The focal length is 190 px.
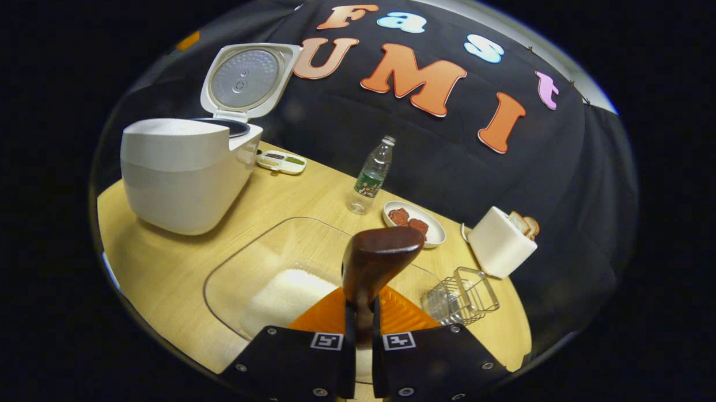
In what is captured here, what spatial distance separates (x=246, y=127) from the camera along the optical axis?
30.8cm

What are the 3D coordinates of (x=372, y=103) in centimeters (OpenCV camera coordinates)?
(6.0, -45.1, 65.7)

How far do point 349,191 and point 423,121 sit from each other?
1.459 ft

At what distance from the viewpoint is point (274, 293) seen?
0.198m

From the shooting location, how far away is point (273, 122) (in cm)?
79.6

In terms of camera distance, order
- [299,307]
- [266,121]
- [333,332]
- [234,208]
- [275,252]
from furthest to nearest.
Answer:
[266,121] > [234,208] > [275,252] > [299,307] > [333,332]

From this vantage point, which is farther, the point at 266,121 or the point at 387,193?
the point at 266,121

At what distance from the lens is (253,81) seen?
0.284m

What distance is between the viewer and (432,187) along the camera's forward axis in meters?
0.765

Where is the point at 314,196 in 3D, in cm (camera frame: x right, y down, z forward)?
(-11.6, -1.2, 48.7)

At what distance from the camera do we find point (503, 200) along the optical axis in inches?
27.86

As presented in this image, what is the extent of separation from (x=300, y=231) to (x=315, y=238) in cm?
3.3

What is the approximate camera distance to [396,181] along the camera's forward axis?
0.789 meters

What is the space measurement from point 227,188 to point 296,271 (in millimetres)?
186

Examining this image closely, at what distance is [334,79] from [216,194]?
0.740 m

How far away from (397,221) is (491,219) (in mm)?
314

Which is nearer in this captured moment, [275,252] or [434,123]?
[275,252]

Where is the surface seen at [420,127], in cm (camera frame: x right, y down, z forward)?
(25.3, -33.7, 66.5)

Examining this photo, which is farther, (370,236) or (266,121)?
(266,121)

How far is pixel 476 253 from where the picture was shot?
454mm

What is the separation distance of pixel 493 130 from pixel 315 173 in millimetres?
784

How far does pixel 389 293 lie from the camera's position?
0.112 meters

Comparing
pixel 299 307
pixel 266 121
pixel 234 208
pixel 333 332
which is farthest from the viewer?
pixel 266 121
